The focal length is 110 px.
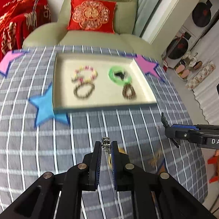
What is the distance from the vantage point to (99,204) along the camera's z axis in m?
0.167

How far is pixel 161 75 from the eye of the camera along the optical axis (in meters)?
0.493

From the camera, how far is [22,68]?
0.271 meters

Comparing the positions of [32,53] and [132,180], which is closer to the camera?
[132,180]

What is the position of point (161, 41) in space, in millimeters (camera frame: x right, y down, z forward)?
(589, -782, 1025)

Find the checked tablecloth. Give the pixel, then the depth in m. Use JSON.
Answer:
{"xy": [14, 136], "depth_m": 0.177}

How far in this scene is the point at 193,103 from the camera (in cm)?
162.8

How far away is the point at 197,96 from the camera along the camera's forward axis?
1713 mm

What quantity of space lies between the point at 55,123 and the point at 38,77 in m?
0.162

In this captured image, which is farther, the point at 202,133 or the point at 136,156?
the point at 136,156

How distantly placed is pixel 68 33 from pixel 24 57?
553 mm

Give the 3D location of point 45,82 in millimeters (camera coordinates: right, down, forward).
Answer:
(-178, -80, 274)

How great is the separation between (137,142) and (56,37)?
2.423 ft

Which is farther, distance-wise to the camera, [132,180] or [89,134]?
[89,134]

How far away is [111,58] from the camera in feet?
1.258

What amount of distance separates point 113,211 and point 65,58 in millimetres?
447

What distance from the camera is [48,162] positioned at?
0.182m

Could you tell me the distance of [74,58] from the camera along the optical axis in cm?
34.2
